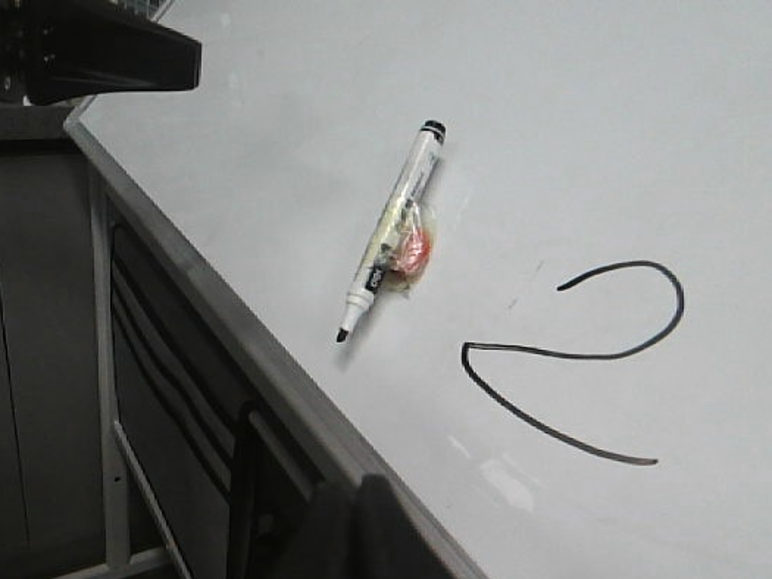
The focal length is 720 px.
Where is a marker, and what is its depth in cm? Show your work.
Position in the image: (424, 155)
Edge pixels: (342, 342), (437, 122)
Size in pixels = sqrt((437 - 342)^2 + (342 - 122)^2) = 240 px
Physical size: about 13.7 cm
Depth = focal length * physical size / size in pixels = 720 * 13.7 / 240 = 41.1 cm
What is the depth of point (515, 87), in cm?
41.2
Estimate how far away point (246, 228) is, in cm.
52.0
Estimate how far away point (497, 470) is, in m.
0.310
